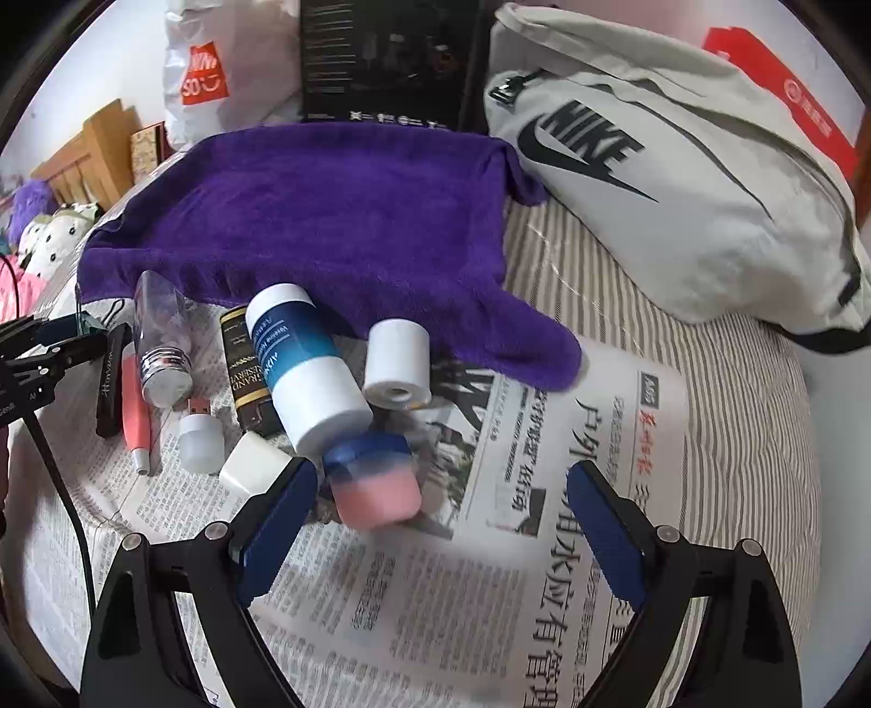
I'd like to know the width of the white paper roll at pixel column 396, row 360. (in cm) About 2.7 centimetres.
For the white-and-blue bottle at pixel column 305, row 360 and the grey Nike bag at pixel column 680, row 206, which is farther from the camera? The grey Nike bag.
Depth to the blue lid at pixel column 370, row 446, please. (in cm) About 12.3 centimetres.
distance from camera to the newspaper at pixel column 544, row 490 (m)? About 0.138 metres.
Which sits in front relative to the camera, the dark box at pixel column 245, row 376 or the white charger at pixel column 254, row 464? The white charger.
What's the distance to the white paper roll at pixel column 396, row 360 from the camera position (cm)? About 13.6 centimetres.
